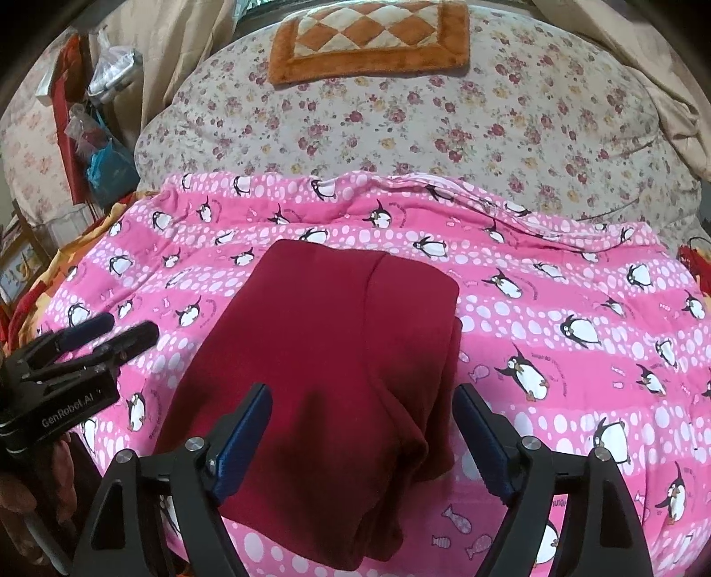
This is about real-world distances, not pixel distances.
- point (389, 314)–point (588, 239) distance: 417 mm
- point (588, 239) range from camera: 332 mm
- more distant of point (173, 307) / point (193, 219): point (193, 219)
- point (370, 507) distance from viewpoint: 110 mm
